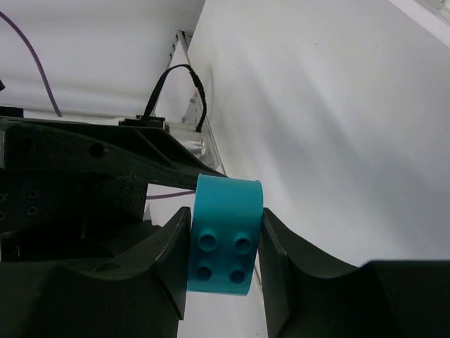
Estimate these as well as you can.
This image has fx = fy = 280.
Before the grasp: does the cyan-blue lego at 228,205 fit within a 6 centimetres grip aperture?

yes

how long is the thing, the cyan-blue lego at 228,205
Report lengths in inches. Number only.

2.1

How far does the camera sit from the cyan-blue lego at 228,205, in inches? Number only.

5.0

